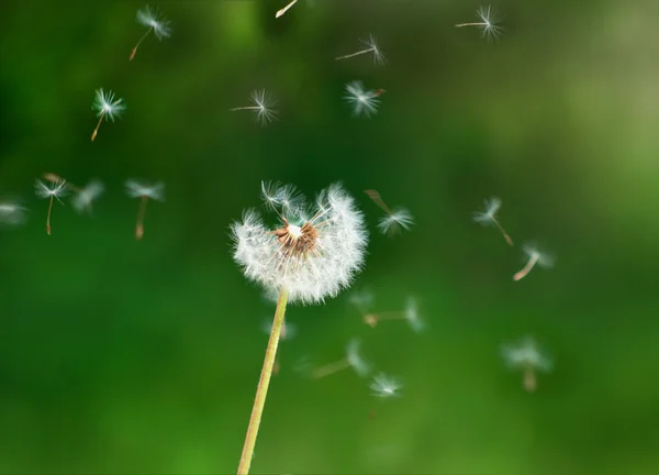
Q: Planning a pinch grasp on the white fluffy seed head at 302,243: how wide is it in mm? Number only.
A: 41
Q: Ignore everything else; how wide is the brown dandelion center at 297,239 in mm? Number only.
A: 12
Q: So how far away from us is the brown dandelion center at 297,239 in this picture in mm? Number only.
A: 310
